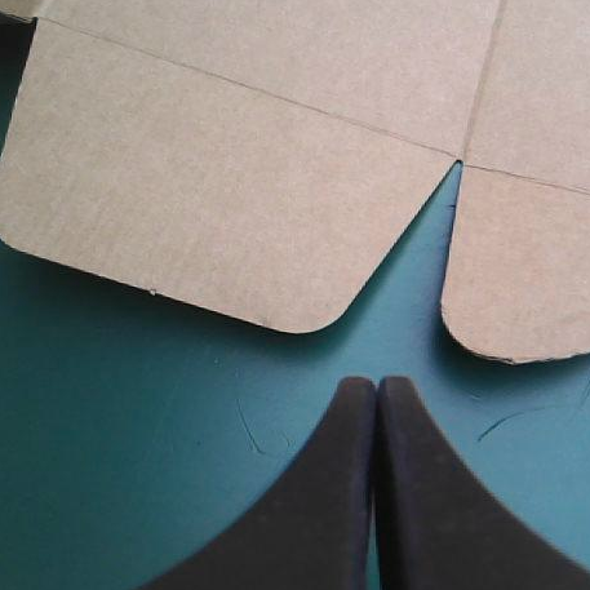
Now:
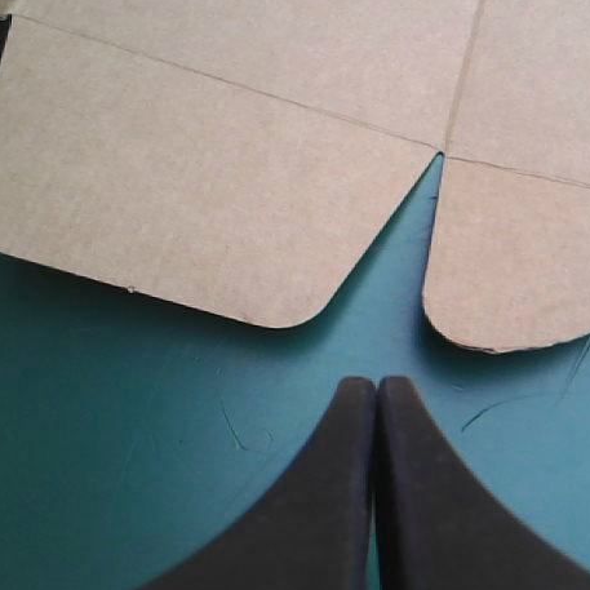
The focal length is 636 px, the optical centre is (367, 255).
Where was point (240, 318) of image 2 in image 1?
[260, 322]
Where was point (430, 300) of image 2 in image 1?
[449, 308]
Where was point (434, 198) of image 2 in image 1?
[452, 206]
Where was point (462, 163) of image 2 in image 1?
[481, 171]
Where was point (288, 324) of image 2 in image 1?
[307, 330]
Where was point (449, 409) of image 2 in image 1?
[466, 419]
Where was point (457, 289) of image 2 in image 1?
[476, 298]
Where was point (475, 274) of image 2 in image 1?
[494, 283]
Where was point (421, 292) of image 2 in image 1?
[439, 300]
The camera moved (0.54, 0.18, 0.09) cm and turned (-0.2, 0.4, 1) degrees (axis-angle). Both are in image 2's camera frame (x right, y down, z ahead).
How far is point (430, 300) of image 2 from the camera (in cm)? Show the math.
Same point in image 1: (449, 308)
Lens distortion: small
With the camera's turn undone = (449, 308) rotated by (0.2, -0.4, -1) degrees = (445, 304)
Disparity in x = 445 - 430 = 15 px
Pixels from centre = 445 - 367 = 78 px
Depth = (focal length * move right - pixels from centre * move ahead) / disparity = (636 * 0.54 - 78 * 0.09) / 15 = (343.44 - 7.02) / 15 = 336.42 / 15 = 22.4 cm
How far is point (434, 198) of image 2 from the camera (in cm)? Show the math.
Same point in image 1: (452, 206)
Lens distortion: small
With the camera's turn undone = (452, 206) rotated by (0.2, -0.4, -1) degrees = (447, 202)
Disparity in x = 447 - 434 = 13 px
Pixels from centre = 447 - 367 = 80 px
Depth = (focal length * move right - pixels from centre * move ahead) / disparity = (636 * 0.54 - 80 * 0.09) / 13 = (343.44 - 7.2) / 13 = 336.24 / 13 = 25.9 cm
